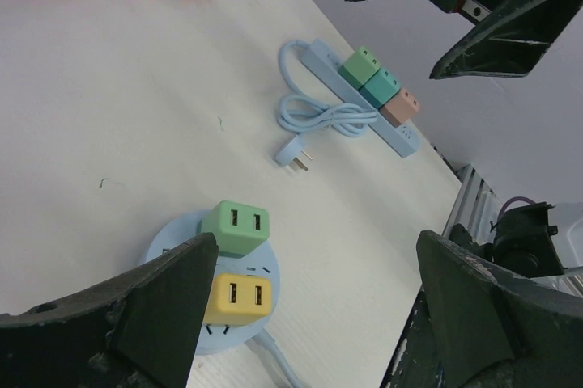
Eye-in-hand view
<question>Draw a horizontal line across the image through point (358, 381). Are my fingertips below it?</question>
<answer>no</answer>
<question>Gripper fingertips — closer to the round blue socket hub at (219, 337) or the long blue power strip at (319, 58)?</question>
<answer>the round blue socket hub</answer>
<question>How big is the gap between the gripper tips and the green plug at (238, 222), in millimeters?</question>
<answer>110 mm</answer>
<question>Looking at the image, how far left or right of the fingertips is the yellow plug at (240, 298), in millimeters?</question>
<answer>left by 49 mm</answer>
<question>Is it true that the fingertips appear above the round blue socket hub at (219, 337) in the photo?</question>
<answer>yes</answer>
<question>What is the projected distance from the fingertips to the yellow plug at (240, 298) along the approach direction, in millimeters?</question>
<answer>10 mm</answer>
